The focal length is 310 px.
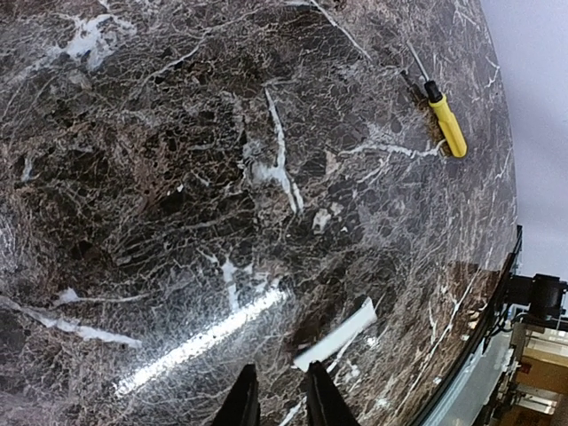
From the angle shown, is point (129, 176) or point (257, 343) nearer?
point (129, 176)

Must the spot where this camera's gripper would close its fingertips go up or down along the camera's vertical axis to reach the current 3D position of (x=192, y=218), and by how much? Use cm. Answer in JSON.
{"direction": "up", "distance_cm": 5.2}

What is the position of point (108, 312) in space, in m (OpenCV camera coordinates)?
(-0.075, 0.044, 0.117)

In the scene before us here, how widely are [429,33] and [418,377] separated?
399mm

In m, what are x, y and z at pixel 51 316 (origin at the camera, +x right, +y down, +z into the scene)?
(-0.097, 0.044, 0.101)

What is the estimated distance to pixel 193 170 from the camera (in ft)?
0.450

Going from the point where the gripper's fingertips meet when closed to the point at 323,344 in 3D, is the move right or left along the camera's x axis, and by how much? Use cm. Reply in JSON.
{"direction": "right", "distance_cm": 2.7}

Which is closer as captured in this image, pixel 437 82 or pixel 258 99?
pixel 258 99

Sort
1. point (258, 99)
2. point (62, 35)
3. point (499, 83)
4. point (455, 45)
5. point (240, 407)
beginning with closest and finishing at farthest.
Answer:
1. point (240, 407)
2. point (62, 35)
3. point (258, 99)
4. point (455, 45)
5. point (499, 83)

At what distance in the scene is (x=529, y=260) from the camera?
636 millimetres

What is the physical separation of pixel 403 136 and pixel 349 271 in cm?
12.3

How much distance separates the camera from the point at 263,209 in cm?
16.0

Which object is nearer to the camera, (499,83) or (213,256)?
(213,256)

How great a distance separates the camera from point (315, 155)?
0.588 feet

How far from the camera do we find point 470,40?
1.175ft

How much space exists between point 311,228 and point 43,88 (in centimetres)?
15.9

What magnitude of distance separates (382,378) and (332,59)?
27.5 centimetres

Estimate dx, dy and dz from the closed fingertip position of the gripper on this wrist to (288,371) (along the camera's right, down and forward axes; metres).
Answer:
(0.006, 0.048, 0.087)

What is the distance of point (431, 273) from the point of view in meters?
0.284

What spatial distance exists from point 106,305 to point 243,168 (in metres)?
0.093

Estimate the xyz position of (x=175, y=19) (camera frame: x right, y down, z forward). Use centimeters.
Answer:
(-5.0, -9.5, 12.3)

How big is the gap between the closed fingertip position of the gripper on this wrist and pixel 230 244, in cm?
7.5

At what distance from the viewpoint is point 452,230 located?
1.013ft

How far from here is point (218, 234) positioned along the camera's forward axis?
0.147 metres

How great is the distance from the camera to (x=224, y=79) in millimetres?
142

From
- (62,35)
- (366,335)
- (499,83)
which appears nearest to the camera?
(62,35)

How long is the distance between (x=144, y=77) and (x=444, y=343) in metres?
0.424
